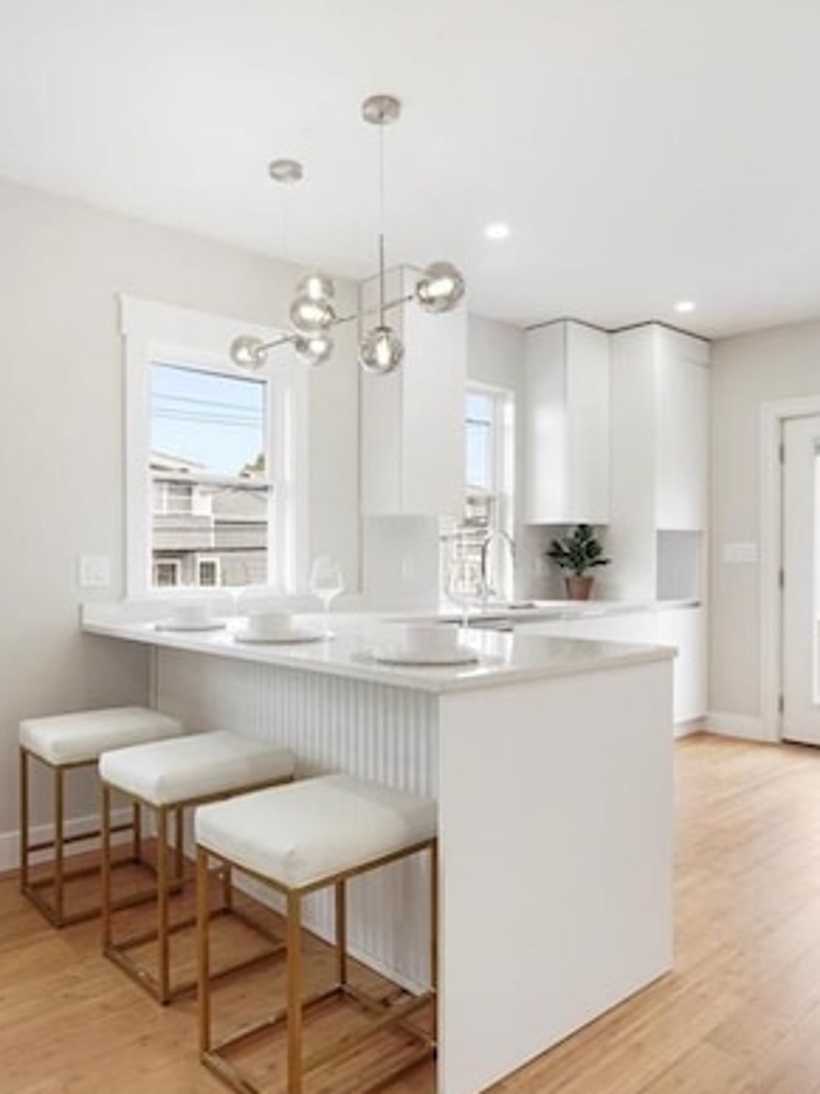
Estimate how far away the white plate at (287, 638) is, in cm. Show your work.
Edge pixels: (233, 638), (329, 637)
Physical size ~ 30.6 cm
Apparent size = sqrt((329 - 233)**2 + (638 - 637)**2) = 96 px
Focal length ~ 810 px
Distance = focal length * physical size / apparent size = 810 * 30.6 / 96 = 258.2 cm
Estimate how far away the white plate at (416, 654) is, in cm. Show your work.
Edge pixels: (369, 652), (476, 652)
Physical size ~ 26.7 cm
Apparent size = 476 - 369 = 107 px
Distance = focal length * physical size / apparent size = 810 * 26.7 / 107 = 202.1 cm
